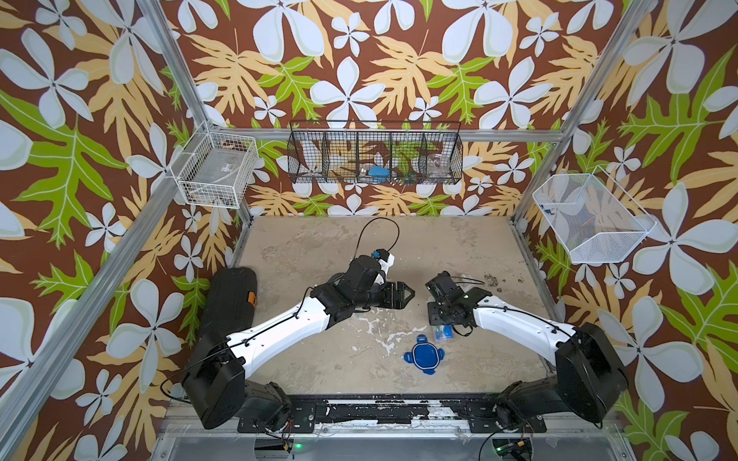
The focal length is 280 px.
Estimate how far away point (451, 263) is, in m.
1.083
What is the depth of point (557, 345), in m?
0.459
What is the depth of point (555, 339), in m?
0.468
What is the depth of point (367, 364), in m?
0.851
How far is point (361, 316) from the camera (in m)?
0.939
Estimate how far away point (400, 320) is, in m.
0.937
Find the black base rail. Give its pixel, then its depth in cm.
(475, 413), 76.1 cm
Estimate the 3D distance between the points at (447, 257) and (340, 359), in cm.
55.0
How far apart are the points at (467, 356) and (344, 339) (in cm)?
38.6
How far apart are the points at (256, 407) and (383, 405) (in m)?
0.369
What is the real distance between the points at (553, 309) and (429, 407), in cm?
58.9
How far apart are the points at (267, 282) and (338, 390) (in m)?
0.460
